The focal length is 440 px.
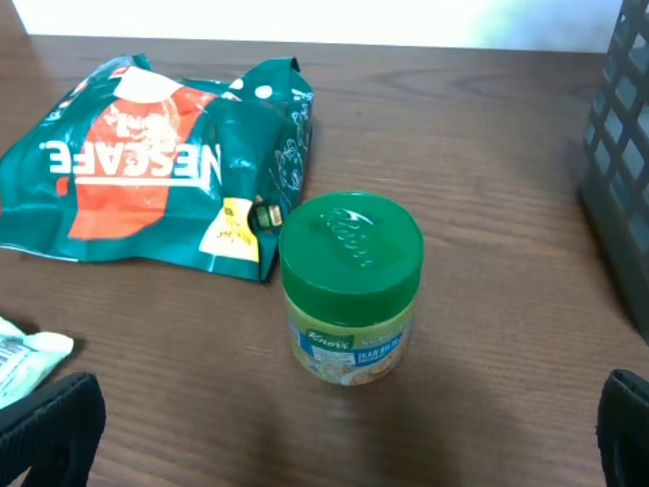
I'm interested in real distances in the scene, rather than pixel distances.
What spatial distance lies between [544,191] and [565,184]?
0.023 metres

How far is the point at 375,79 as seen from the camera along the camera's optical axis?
1.625ft

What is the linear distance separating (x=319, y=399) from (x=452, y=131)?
289 millimetres

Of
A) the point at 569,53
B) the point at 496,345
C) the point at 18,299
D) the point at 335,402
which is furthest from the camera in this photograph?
the point at 569,53

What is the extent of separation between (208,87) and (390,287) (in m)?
0.236

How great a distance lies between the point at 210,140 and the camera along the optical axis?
284 millimetres

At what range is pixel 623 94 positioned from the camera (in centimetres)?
28.2

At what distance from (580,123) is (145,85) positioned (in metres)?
0.387

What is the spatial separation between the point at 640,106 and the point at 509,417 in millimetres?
194

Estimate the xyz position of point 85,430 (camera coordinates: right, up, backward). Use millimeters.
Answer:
(-49, -38, -87)

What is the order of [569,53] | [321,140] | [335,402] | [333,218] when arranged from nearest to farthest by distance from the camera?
[333,218]
[335,402]
[321,140]
[569,53]

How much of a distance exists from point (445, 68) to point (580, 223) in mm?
269

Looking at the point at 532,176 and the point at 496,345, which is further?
the point at 532,176

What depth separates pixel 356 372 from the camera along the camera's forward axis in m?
0.222

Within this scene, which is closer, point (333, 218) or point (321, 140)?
point (333, 218)

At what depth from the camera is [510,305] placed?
275 mm

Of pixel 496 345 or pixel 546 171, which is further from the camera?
pixel 546 171

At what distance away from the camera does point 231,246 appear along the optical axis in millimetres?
280

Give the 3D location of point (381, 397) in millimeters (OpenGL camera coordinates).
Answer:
(30, -81, -233)

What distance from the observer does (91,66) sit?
534 millimetres

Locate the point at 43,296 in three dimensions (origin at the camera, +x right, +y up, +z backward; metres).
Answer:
(-0.185, -0.035, -0.283)

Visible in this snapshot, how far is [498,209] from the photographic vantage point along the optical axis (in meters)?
0.338

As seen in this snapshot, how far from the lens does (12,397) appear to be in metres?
0.218
